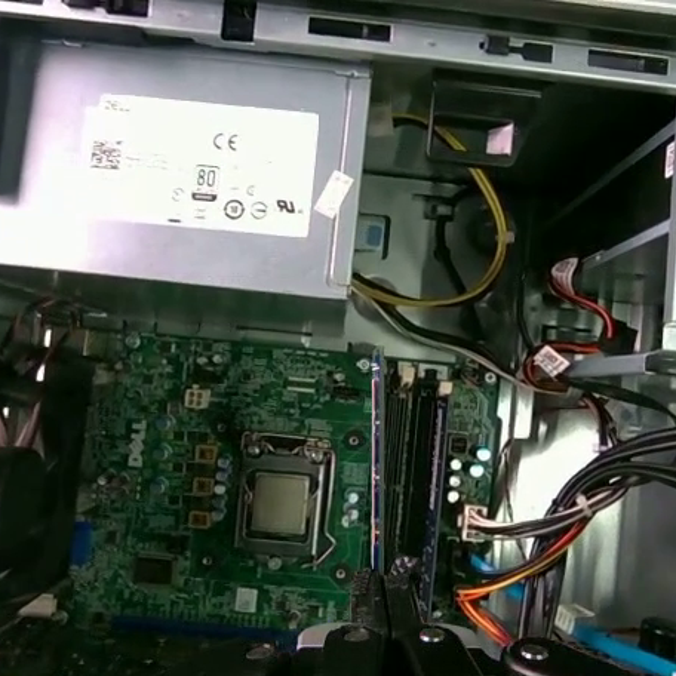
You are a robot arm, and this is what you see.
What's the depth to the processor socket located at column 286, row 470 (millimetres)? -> approximately 326 mm
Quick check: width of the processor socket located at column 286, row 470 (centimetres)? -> approximately 4.8 cm
